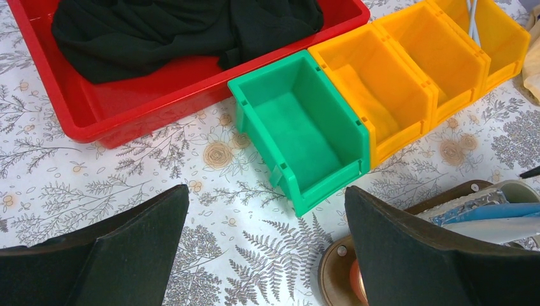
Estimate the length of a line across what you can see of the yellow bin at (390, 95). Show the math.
True size: about 17.9 cm
Edge pixels: (351, 31), (411, 141)
Size in pixels = sqrt((411 - 351)^2 + (141 - 31)^2) = 125 px
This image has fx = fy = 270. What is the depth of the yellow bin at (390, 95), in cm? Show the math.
Depth = focal length * true size / size in pixels = 270 * 17.9 / 125 = 38.7 cm
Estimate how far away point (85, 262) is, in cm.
6.7
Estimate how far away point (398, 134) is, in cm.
37.8
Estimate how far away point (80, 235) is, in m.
0.080
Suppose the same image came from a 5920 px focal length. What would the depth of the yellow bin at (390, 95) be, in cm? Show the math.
Depth = focal length * true size / size in pixels = 5920 * 17.9 / 125 = 847.7 cm
